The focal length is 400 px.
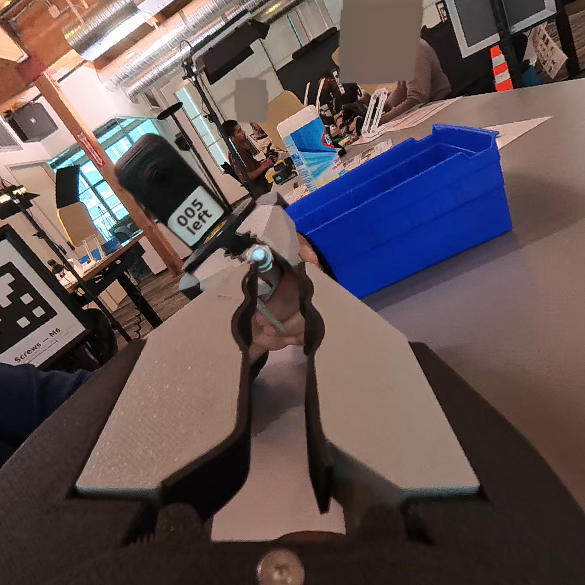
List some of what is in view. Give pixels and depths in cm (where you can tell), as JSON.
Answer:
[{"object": "nut", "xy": [259, 255]}, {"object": "blue bin", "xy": [410, 208], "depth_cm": 40.6}]

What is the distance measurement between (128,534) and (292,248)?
0.142 meters

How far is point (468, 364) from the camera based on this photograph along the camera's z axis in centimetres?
29.3

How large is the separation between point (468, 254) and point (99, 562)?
0.439m

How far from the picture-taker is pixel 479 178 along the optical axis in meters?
0.391

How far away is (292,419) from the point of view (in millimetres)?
339

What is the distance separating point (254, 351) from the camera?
345 mm

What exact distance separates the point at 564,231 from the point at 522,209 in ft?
0.268

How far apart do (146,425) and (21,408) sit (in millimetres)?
420

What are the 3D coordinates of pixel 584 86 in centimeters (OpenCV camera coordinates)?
(50.8, -35.8, 72.0)

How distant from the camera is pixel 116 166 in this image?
26.7 centimetres

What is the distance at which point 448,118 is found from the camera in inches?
43.70

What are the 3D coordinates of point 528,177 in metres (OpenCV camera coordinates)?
(0.297, -0.144, 0.515)

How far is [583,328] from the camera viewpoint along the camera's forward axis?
0.269 metres

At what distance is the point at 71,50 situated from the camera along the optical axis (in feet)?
13.955
